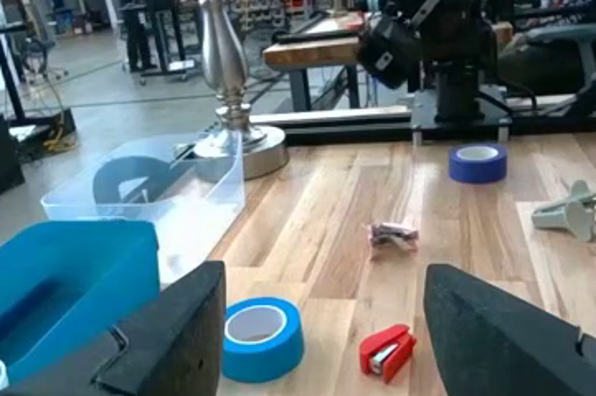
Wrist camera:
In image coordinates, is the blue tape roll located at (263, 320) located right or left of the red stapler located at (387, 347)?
left

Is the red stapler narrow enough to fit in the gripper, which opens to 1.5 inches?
Yes.

